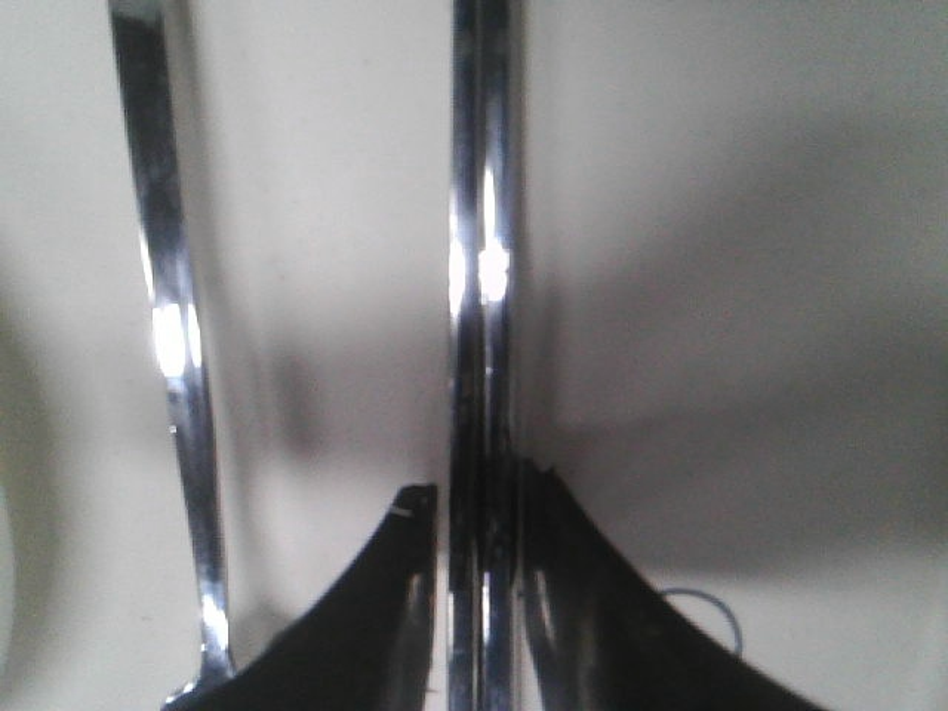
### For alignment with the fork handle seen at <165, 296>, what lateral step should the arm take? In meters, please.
0.052 m left, approximately.

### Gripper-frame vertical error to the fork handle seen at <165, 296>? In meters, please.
Shift 0.035 m up.

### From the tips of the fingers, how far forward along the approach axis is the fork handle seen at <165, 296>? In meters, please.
About 0.015 m along the axis.

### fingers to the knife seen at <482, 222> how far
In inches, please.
2.0 in.

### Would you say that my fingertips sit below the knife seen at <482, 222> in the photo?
Yes.

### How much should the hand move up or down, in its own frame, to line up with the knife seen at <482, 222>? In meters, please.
Go 0.048 m up.

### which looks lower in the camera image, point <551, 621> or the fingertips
In the camera image, point <551, 621> appears lower than the fingertips.

